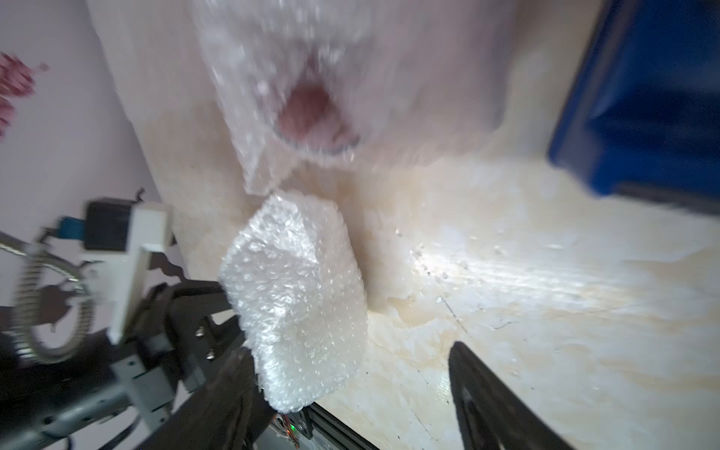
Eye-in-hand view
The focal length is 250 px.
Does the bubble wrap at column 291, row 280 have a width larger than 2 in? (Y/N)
Y
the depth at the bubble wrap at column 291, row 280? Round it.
Roughly 6 in from the viewpoint.
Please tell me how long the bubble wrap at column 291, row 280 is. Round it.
Maybe 5 in.
